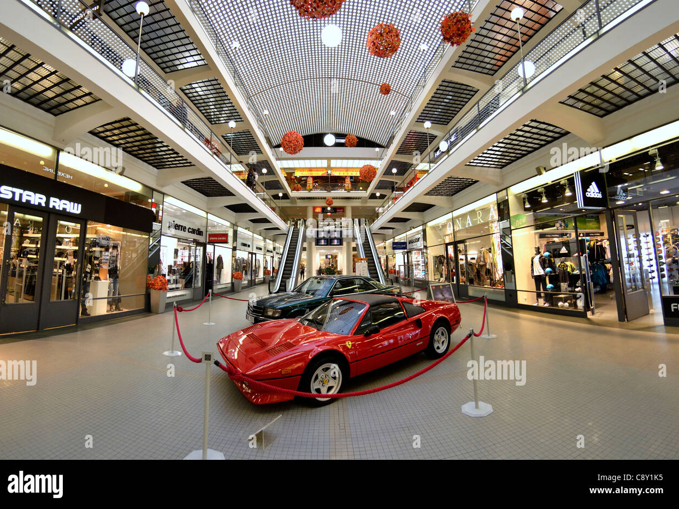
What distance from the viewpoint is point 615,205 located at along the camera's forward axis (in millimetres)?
7021

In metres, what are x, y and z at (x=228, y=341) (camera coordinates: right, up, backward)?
(-1.58, -1.23, -3.68)

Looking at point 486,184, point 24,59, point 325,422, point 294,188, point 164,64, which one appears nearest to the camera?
point 325,422

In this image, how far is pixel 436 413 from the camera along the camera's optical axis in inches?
110

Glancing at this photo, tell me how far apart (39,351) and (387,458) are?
6506 mm

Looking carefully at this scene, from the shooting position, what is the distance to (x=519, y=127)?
7.04 m

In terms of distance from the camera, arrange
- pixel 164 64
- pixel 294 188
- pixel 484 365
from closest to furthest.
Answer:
pixel 484 365, pixel 164 64, pixel 294 188

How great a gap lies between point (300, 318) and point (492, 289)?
33.4 feet

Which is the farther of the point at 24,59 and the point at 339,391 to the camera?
the point at 24,59

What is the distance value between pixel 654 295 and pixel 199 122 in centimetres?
1852

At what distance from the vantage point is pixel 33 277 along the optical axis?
6228mm

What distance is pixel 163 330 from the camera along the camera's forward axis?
6653 millimetres

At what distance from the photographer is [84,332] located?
629cm

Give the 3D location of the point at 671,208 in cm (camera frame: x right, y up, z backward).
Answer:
(786, 108, -627)

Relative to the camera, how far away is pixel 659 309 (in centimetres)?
788

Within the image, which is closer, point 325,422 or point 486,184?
point 325,422

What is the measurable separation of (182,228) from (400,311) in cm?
1129

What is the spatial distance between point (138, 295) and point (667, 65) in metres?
15.4

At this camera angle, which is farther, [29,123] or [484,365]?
[29,123]

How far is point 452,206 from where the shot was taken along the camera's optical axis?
14647mm

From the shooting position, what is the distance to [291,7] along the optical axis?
34.5ft

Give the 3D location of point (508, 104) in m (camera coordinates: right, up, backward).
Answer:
(4.26, 3.78, -6.61)

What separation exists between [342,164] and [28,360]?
879 inches
